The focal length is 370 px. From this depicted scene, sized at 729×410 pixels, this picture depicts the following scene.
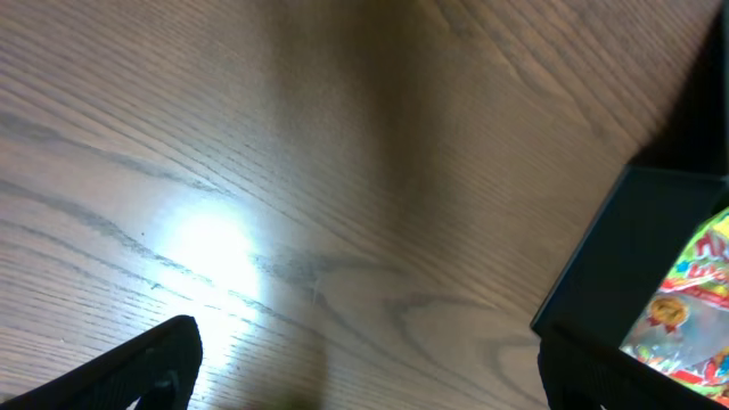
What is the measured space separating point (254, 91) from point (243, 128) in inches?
1.03

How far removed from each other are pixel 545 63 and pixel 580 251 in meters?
0.176

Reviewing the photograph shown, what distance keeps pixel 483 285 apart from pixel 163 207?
0.269 m

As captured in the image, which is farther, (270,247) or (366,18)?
(270,247)

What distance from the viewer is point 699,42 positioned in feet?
1.087

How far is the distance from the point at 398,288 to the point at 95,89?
25.8 centimetres

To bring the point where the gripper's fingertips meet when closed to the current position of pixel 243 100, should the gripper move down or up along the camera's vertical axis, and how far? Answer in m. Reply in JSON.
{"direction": "up", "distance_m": 0.106}

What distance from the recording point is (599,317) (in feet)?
1.004

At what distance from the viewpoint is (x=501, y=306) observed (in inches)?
13.62

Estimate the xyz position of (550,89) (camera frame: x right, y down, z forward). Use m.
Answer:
(0.153, -0.097, 0.306)

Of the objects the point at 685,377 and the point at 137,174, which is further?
the point at 685,377

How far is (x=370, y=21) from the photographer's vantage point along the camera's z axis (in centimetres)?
26.0

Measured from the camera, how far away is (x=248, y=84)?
25.1 cm

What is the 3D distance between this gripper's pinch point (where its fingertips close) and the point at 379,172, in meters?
0.201

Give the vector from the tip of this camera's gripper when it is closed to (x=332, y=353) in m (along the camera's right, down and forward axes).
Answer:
(-0.029, 0.092, 0.219)

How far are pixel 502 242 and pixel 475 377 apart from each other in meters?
0.139

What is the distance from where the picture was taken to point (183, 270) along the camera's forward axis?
26.9cm

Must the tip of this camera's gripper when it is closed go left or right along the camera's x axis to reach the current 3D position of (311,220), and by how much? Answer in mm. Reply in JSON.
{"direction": "left", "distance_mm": 41}

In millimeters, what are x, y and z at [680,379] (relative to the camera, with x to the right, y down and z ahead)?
(262, 145, 306)

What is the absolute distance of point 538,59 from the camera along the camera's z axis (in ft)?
0.975

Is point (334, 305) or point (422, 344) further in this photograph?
point (422, 344)

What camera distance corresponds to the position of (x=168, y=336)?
8.2 centimetres

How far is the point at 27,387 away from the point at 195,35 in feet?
0.900

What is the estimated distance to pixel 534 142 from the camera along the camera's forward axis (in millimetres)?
314

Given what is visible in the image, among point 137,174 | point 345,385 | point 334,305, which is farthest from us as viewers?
point 345,385

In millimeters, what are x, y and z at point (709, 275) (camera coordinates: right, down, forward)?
(273, 55, 292)

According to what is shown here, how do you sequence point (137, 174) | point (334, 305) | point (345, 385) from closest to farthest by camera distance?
point (137, 174), point (334, 305), point (345, 385)
